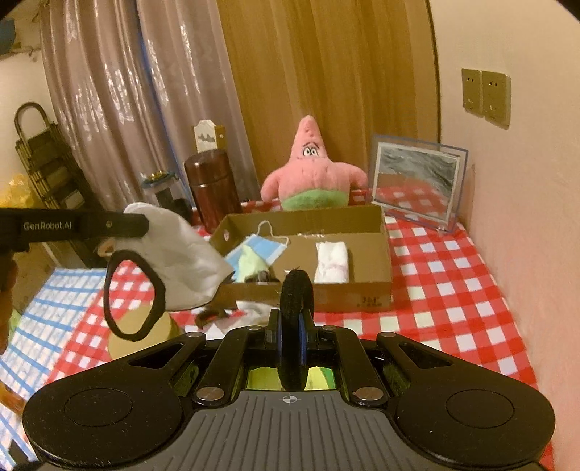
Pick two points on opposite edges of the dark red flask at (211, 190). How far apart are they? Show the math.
Actual span ≈ 10.7 cm
Edge pixels: (192, 196), (235, 184)
Apparent span = sqrt((235 - 192)^2 + (196 - 184)^2) = 45 px
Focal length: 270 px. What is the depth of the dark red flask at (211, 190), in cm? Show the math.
Depth = focal length * actual span / apparent span = 270 * 10.7 / 45 = 64.2 cm
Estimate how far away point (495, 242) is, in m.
0.383
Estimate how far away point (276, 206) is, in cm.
71.8
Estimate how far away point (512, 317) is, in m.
0.309
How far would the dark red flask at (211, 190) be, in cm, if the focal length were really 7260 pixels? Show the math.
Depth = focal length * actual span / apparent span = 7260 * 10.7 / 45 = 1726.3 cm
